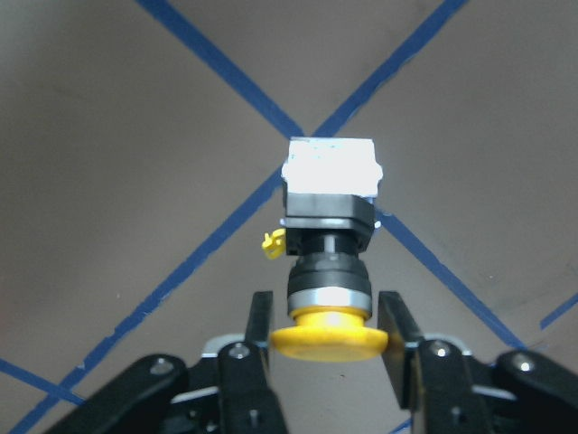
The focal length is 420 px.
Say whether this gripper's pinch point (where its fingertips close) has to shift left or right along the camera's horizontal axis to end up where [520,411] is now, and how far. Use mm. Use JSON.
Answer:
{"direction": "right", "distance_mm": 40}

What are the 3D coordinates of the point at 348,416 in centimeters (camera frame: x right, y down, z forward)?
(4.2, 16.2, 34.2)

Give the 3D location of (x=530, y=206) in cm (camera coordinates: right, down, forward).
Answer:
(15.5, -0.6, 27.9)

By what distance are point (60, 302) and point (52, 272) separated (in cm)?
2.1

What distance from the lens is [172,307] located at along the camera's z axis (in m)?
0.27

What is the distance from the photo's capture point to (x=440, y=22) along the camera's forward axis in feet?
0.72

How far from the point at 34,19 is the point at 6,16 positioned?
12 millimetres

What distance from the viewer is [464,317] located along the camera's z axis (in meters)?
0.31

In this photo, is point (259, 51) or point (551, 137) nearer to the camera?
point (259, 51)

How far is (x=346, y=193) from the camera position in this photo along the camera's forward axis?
0.489ft

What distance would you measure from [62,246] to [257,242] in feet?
0.36

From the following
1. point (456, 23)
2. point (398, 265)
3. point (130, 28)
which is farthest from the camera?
point (398, 265)

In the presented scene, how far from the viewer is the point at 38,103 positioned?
20.6 centimetres

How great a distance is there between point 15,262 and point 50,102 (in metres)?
0.10

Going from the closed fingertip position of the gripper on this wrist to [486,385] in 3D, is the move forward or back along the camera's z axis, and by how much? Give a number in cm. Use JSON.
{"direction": "back", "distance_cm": 5.5}

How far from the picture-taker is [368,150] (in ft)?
0.53

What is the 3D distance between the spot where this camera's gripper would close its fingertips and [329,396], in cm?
19.7

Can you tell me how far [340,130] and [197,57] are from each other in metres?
0.08

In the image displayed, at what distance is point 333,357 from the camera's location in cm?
14.0

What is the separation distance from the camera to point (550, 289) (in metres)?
0.32

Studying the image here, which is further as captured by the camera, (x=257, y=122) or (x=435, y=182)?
(x=435, y=182)

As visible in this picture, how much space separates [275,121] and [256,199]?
4.6cm

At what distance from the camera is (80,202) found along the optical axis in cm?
23.0

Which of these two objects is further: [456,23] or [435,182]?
[435,182]

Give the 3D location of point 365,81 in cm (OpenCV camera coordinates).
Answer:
(3.7, -7.2, 22.6)

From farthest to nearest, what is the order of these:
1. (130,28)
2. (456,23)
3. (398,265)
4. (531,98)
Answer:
(398,265) → (531,98) → (456,23) → (130,28)

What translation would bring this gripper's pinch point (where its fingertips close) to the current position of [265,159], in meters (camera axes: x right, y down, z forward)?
(-0.029, -0.070, 0.076)
